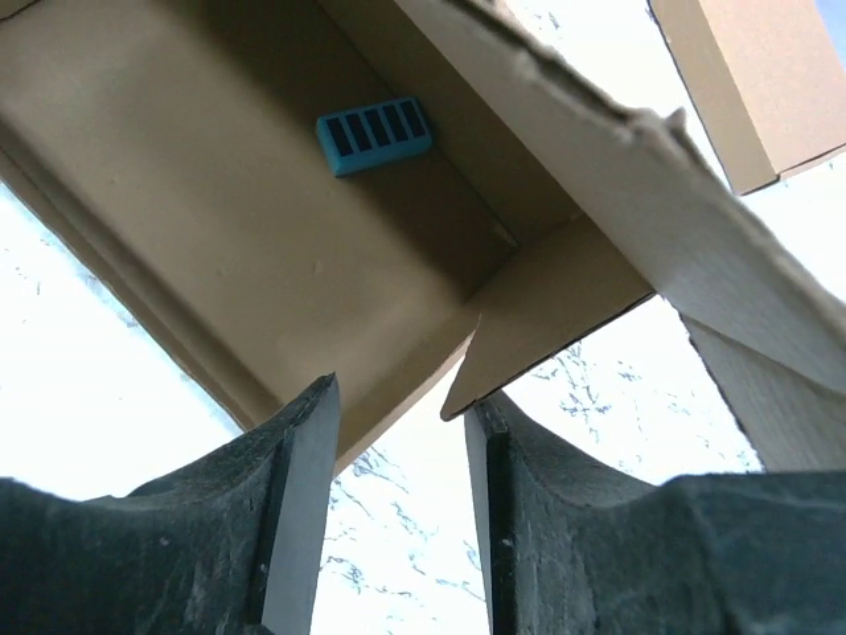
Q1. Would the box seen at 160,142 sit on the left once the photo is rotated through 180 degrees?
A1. no

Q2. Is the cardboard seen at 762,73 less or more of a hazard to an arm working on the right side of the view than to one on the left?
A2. more

